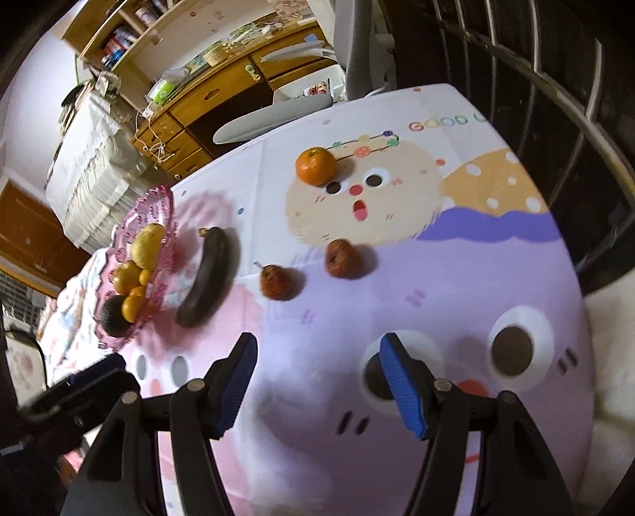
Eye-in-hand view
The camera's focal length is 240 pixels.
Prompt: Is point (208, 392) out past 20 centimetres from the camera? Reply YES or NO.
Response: NO

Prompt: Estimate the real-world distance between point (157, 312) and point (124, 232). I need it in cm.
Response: 19.7 centimetres

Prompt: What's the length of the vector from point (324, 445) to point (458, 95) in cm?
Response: 45.6 centimetres

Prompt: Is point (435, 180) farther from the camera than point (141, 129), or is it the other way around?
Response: point (141, 129)

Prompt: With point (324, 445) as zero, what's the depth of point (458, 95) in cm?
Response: 7.5 centimetres

